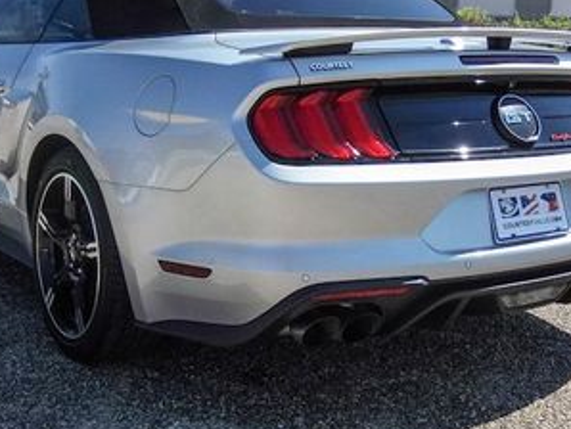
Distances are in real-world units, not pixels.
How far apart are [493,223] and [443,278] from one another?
0.81 feet

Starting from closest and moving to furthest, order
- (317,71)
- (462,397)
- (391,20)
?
(317,71) → (462,397) → (391,20)

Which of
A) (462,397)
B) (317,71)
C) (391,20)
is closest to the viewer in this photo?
(317,71)

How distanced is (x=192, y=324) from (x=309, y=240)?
1.55 feet

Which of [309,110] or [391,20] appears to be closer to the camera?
[309,110]

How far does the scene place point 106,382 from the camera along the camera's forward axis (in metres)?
2.99

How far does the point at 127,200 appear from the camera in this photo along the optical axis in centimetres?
273

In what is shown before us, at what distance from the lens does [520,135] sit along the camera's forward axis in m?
2.75

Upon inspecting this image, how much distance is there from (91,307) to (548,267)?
1.50 meters

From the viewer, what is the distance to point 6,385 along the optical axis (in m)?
2.96

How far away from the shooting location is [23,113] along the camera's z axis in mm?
3380

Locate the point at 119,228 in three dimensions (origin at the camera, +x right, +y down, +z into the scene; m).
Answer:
(-0.51, 0.04, 2.77)

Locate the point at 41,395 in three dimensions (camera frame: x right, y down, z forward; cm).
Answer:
(-77, 57, 288)

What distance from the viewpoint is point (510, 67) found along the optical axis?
272cm

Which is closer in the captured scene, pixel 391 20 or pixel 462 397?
pixel 462 397

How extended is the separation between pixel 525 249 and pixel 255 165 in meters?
0.87

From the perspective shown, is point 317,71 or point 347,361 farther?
point 347,361

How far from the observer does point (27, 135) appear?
3325mm

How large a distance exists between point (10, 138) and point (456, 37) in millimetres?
1826

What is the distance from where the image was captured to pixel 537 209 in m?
2.75

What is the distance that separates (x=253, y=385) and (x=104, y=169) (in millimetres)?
864

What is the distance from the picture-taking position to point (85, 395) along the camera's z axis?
2888 millimetres

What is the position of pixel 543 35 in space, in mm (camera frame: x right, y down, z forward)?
(846, -589, 2911)
